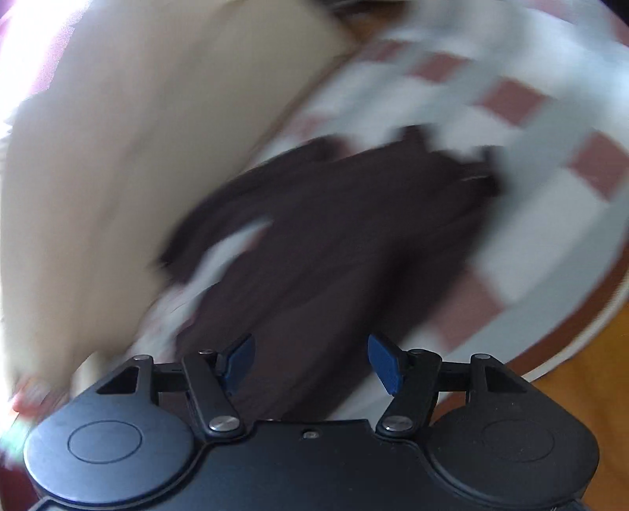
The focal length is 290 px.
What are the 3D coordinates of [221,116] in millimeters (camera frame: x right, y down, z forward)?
(-171, -291, 490)

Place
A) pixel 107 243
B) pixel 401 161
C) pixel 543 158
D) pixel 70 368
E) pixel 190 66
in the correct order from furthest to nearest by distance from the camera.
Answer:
pixel 70 368 > pixel 107 243 > pixel 190 66 > pixel 401 161 > pixel 543 158

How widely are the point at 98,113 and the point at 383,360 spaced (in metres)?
0.583

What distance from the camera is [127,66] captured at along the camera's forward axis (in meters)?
0.341

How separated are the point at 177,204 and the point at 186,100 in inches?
8.68

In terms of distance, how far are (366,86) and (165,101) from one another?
1.168 ft

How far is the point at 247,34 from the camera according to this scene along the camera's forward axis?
39.6 cm

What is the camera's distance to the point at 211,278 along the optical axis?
54.7 centimetres

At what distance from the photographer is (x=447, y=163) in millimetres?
263

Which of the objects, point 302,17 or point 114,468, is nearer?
point 114,468

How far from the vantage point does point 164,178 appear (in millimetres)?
516

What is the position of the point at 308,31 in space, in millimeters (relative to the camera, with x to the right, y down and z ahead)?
(-4, -461, 430)

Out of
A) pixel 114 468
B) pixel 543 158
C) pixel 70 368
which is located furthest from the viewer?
pixel 70 368

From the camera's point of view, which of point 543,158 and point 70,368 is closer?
point 543,158

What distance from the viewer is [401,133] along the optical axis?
0.324 metres

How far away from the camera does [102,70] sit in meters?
0.322

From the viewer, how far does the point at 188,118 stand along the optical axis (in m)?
0.463

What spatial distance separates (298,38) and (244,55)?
0.112m

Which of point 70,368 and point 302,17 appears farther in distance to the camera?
point 70,368

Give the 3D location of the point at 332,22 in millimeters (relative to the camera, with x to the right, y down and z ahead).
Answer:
(46, -519, 452)

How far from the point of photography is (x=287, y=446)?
0.168ft

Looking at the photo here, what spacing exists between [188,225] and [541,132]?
626 mm

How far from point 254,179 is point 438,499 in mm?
495
